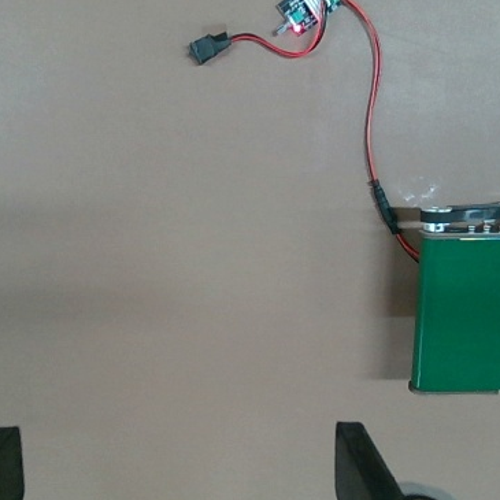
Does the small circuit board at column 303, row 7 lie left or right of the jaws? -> right
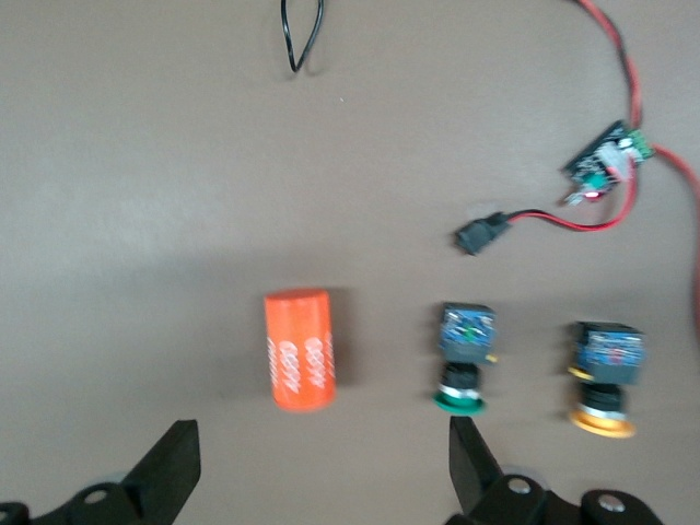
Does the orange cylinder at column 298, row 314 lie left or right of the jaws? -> left
